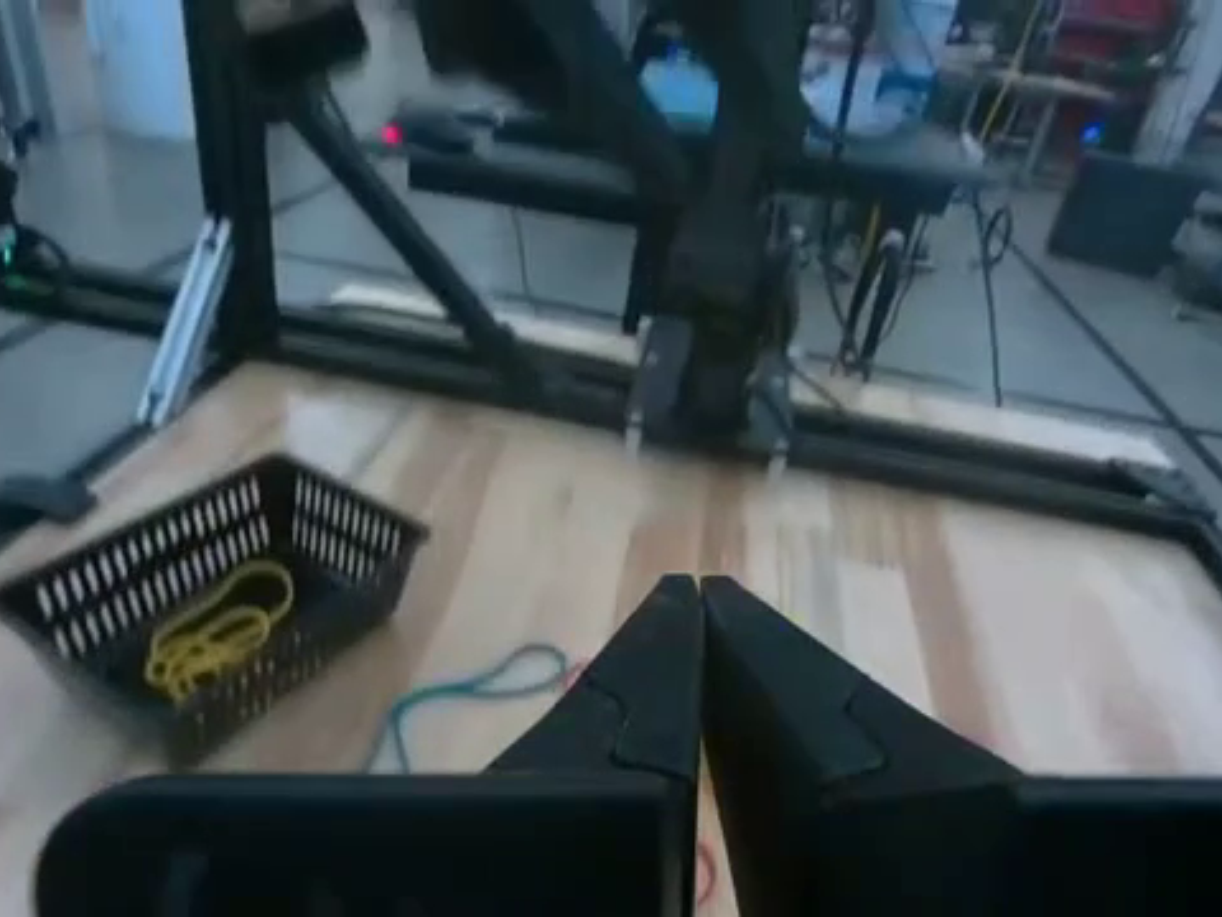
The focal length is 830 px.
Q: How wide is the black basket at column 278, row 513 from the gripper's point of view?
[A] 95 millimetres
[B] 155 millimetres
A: [B]
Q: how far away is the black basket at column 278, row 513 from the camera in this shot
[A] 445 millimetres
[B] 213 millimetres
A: [A]
